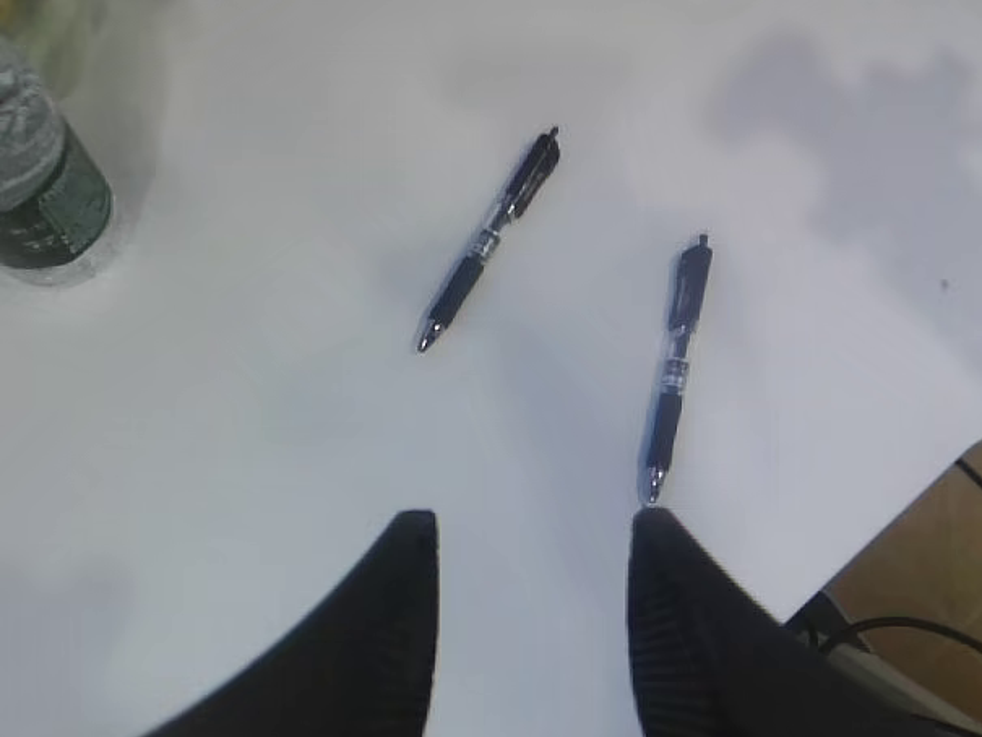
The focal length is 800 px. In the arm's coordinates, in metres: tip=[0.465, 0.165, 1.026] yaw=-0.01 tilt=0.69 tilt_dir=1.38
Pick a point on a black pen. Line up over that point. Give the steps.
Black pen: pixel (542, 156)
Going straight down, the gripper lands at: (439, 597)
Gap right in the image: about 0.044 m
Gap up in the image: about 0.222 m
Image right, in the arm's axes = (cos(yaw), sin(yaw)) = (cos(-0.01), sin(-0.01)) = (1.000, -0.010)
Image up, in the arm's axes = (-sin(yaw), cos(yaw)) = (0.010, 1.000)
Move = gap right * image right + gap up * image up = 0.044 * (1.000, -0.010) + 0.222 * (0.010, 1.000) = (0.046, 0.222) m
Goal = tip + move = (0.465, 0.165) + (0.046, 0.222) = (0.511, 0.387) m
Length of the move = sqrt(0.046^2 + 0.222^2) = 0.227 m
Lined up before the move (within 0.02 m)? 0.227 >= 0.02, so no
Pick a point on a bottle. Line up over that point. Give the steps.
Bottle: pixel (55, 195)
Going straight down, the gripper lands at: (439, 597)
Gap right in the image: about -0.159 m
Gap up in the image: about 0.147 m
Image right, in the arm's axes = (cos(yaw), sin(yaw)) = (cos(-0.01), sin(-0.01)) = (1.000, -0.010)
Image up, in the arm's axes = (-sin(yaw), cos(yaw)) = (0.010, 1.000)
Move = gap right * image right + gap up * image up = -0.159 * (1.000, -0.010) + 0.147 * (0.010, 1.000) = (-0.158, 0.149) m
Goal = tip + move = (0.465, 0.165) + (-0.158, 0.149) = (0.307, 0.314) m
Length of the move = sqrt((-0.158)^2 + 0.149^2) = 0.217 m
Lined up before the move (within 0.02 m)? 0.217 >= 0.02, so no
